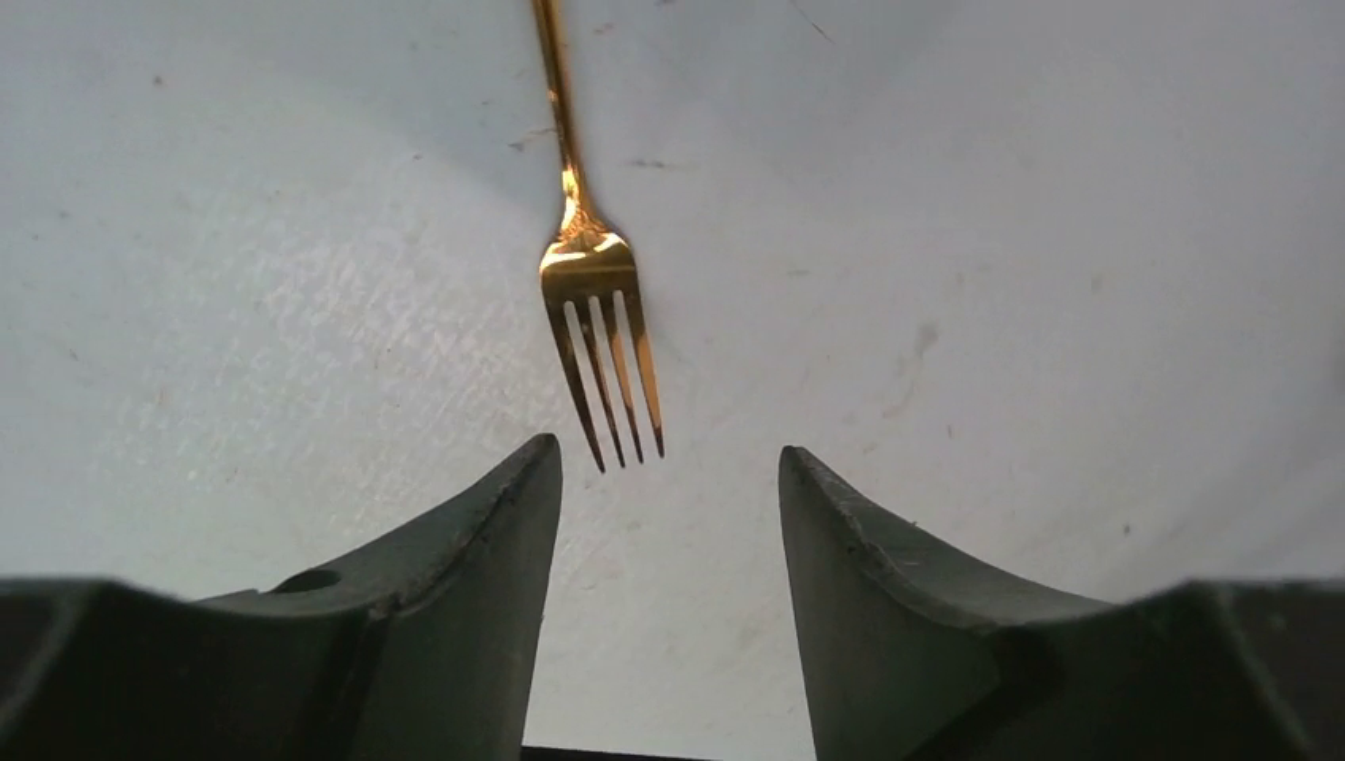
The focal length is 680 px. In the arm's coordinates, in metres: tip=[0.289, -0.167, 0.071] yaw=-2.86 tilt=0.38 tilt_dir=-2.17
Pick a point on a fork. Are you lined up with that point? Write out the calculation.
Fork: pixel (590, 257)
Going straight down, the gripper lands at: (604, 318)
Gap right in the image ≈ -0.003 m
Gap up in the image ≈ 0.020 m
Image right, in the arm's axes = (cos(yaw), sin(yaw)) = (cos(-2.86), sin(-2.86)) = (-0.961, -0.278)
Image up, in the arm's axes = (-sin(yaw), cos(yaw)) = (0.278, -0.961)
Move = gap right × image right + gap up × image up = -0.003 × (-0.961, -0.278) + 0.020 × (0.278, -0.961) = (0.008, -0.018) m
New position = tip + move = (0.289, -0.167) + (0.008, -0.018) = (0.297, -0.185) m
Distance to move = √(0.008² + (-0.018)²) = 0.01970 m
Lined up (within 0.02 m)? 0.01970 < 0.02, so yes
